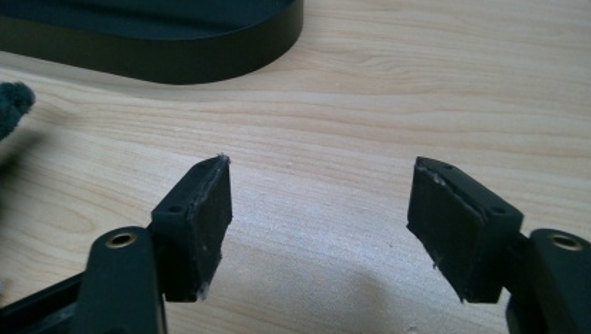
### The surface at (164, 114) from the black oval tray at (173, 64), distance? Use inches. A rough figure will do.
1 inch.

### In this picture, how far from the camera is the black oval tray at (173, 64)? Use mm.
177 millimetres.

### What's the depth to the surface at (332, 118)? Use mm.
171 millimetres.

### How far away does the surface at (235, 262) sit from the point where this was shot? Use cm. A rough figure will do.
12 centimetres.

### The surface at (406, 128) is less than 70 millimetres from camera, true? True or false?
False.

